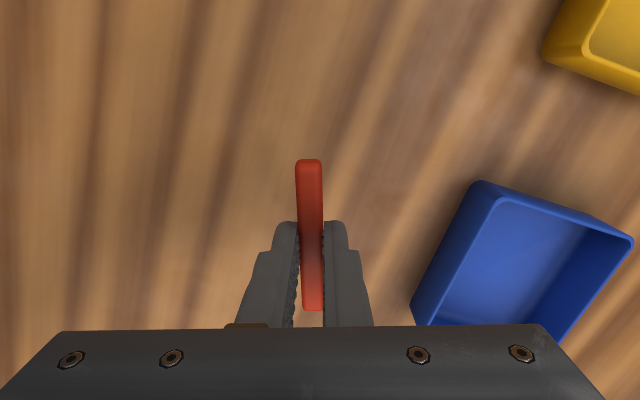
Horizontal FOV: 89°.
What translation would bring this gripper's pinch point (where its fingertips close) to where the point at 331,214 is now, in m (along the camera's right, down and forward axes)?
(0.013, -0.009, 0.079)

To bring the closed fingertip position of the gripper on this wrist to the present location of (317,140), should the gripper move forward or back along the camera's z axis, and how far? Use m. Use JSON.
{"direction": "forward", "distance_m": 0.059}

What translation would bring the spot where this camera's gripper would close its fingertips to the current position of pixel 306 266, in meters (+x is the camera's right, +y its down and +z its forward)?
(-0.002, 0.013, -0.006)

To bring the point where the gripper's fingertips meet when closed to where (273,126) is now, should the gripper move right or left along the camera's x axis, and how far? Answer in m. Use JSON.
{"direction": "left", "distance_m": 0.027}

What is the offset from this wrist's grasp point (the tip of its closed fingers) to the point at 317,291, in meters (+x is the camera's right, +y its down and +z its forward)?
(0.003, 0.026, 0.000)

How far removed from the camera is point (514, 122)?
0.710 feet

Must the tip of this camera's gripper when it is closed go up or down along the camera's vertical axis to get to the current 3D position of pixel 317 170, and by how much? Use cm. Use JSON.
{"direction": "up", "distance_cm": 3.2}

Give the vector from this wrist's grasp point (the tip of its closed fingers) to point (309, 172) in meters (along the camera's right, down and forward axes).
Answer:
(0.000, -0.031, -0.023)

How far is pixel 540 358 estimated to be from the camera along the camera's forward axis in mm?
64

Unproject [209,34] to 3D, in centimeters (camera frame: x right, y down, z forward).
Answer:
(-6.8, -10.1, 19.9)

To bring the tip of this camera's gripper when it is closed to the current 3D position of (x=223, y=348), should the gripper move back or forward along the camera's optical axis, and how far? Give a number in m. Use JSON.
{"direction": "back", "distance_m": 0.094}

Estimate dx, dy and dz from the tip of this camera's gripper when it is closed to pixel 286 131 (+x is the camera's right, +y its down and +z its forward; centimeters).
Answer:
(-1.9, -6.6, 5.7)

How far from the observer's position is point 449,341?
0.227ft

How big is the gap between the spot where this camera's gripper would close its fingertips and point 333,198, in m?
0.078

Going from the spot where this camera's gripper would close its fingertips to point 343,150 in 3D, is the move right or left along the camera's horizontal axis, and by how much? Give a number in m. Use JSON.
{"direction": "right", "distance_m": 0.020}

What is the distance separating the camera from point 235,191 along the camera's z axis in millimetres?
236

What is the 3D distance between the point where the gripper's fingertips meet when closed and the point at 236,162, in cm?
9.6

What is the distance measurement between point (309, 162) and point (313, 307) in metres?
0.076
